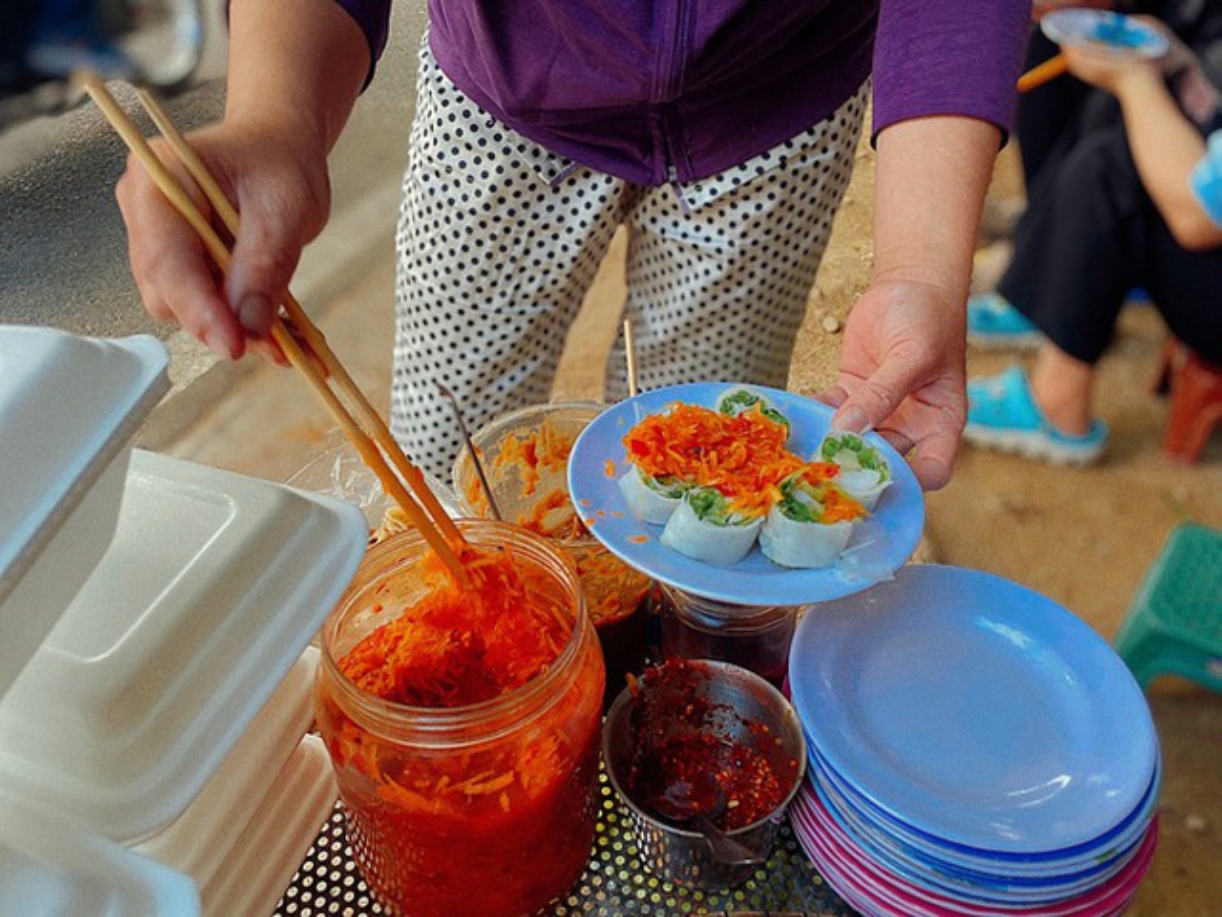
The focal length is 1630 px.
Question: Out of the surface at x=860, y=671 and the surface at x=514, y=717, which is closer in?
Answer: surface at x=514, y=717

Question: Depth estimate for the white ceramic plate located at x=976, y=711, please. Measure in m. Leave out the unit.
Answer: 0.799

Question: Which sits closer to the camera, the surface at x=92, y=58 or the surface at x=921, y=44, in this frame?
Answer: surface at x=92, y=58

